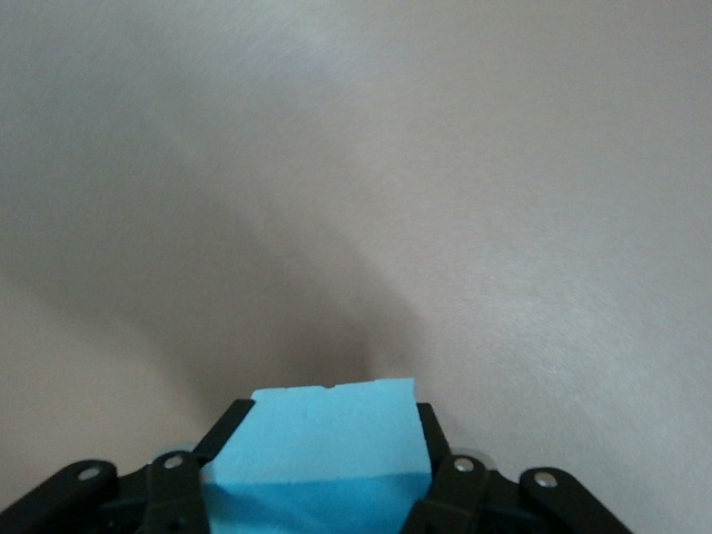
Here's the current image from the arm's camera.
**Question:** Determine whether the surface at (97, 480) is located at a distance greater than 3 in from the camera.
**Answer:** yep

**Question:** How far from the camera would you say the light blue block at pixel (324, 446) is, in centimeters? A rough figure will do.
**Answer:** roughly 12 cm

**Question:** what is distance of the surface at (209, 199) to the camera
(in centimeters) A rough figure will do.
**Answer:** roughly 18 cm

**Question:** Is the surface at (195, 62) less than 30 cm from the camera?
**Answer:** yep

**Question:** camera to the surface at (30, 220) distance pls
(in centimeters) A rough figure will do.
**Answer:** roughly 18 cm

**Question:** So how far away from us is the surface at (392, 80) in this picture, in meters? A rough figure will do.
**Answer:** roughly 0.17 m

